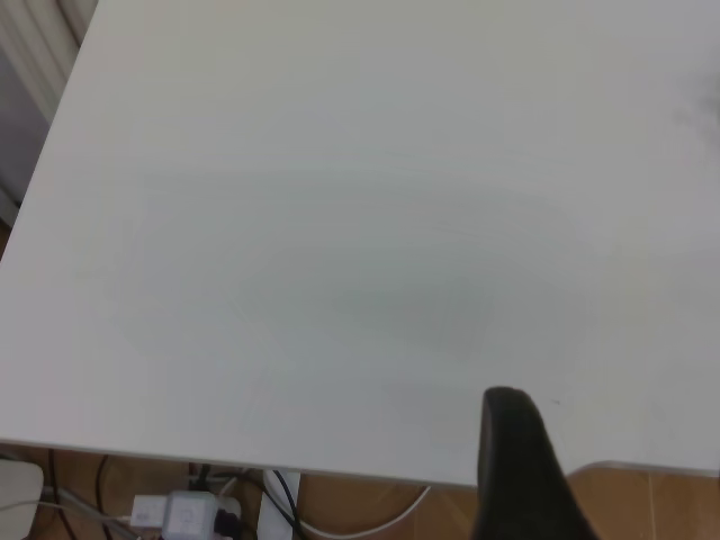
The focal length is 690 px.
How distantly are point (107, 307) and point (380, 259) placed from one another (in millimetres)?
207

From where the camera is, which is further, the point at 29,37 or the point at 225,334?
the point at 29,37

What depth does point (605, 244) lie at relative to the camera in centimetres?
52.8

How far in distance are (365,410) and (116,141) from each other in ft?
1.019

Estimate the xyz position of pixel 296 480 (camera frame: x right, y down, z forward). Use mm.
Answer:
(-128, 365, 1244)

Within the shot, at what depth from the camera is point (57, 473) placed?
4.267 feet

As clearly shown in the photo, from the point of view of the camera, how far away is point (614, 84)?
23.34 inches

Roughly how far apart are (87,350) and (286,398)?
0.151m

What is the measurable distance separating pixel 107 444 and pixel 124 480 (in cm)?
89.9

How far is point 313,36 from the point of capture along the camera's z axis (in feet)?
2.049

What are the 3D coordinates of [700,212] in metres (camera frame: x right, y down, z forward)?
(0.257, -0.051, 0.538)

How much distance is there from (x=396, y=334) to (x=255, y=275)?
0.117 metres

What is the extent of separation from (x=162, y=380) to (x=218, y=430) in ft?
0.184

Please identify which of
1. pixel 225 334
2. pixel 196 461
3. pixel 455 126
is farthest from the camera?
pixel 455 126

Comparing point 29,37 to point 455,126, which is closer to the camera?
point 455,126

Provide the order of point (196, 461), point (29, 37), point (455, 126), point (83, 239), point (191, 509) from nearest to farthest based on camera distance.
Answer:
point (196, 461) < point (83, 239) < point (455, 126) < point (29, 37) < point (191, 509)

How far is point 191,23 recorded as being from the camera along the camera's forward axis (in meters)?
0.635

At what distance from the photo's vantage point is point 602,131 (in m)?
0.573

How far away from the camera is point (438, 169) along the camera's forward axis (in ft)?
1.843

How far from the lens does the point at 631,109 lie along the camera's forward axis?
0.582 m

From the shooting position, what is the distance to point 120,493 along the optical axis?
1.278 meters

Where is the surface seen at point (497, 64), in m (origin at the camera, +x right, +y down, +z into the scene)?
(0.114, -0.187, 0.606)
